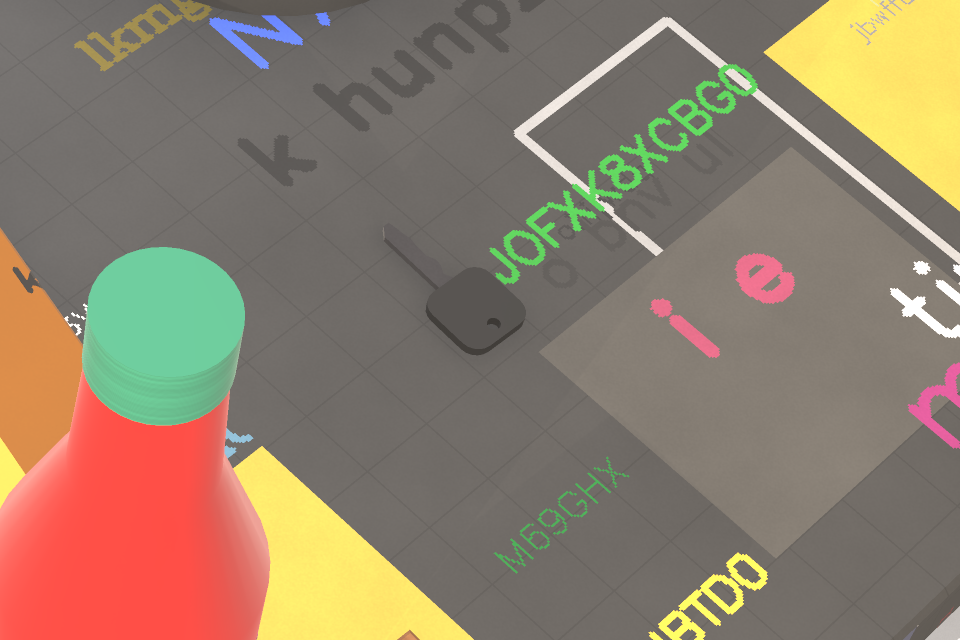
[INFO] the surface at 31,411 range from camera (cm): 80.5
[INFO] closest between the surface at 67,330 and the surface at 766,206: surface at 67,330
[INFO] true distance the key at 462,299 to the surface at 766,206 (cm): 10.2
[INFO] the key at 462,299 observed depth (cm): 91.5
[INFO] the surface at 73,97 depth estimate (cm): 93.7
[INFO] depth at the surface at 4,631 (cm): 68.8
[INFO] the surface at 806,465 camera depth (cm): 90.6
